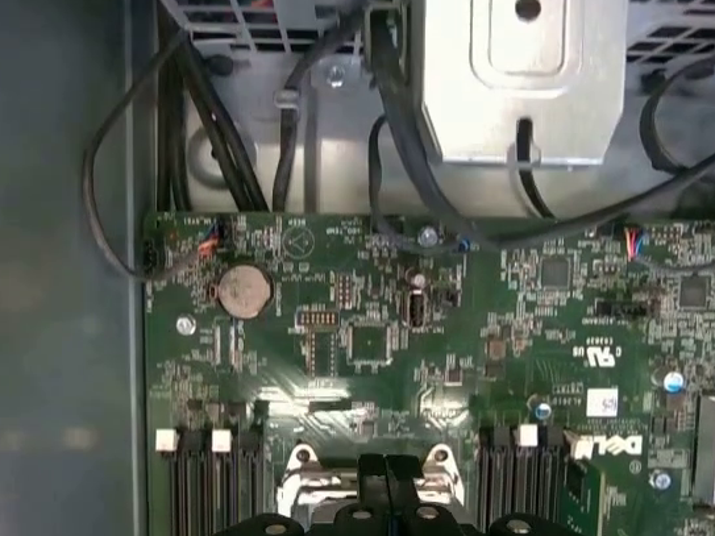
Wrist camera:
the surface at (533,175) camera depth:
8.8 inches
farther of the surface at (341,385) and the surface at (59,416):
The surface at (341,385)
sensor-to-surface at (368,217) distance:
8.2 inches
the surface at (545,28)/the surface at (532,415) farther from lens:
The surface at (532,415)
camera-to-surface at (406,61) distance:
5.4 inches
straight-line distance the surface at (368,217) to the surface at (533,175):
3.0 inches
